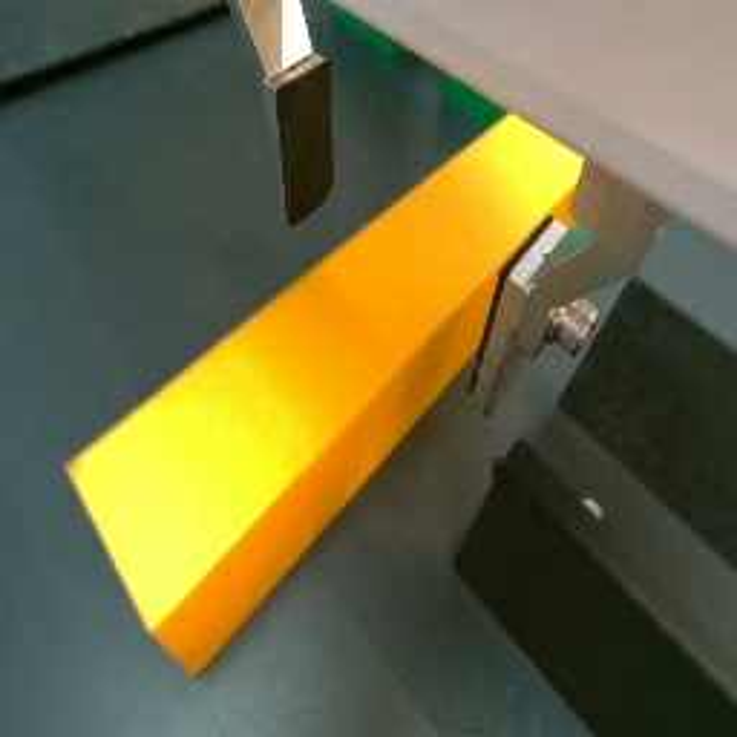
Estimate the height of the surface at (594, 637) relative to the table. ~3.1 centimetres.
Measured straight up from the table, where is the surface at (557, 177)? ~3.4 centimetres.
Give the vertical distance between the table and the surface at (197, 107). ~0.0 centimetres.
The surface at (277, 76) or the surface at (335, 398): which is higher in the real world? The surface at (277, 76).
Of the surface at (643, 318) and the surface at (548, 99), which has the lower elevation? The surface at (643, 318).
